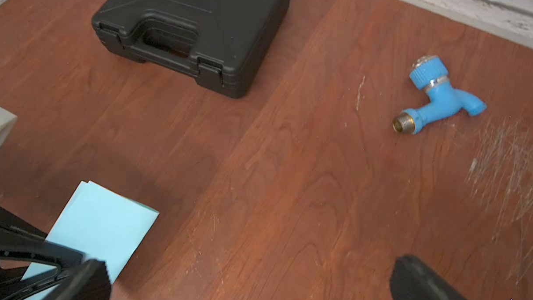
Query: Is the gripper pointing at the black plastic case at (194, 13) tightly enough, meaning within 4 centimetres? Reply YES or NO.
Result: NO
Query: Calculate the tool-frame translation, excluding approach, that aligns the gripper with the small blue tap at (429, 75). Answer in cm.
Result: 21.0 centimetres right and 3.9 centimetres down
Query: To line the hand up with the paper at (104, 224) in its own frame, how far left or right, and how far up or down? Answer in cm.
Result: 13.2 centimetres left and 11.1 centimetres down
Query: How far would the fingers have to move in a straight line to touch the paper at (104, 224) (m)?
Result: 0.213 metres
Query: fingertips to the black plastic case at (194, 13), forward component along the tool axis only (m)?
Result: 0.334 metres
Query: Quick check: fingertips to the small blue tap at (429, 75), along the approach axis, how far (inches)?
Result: 10.9 inches
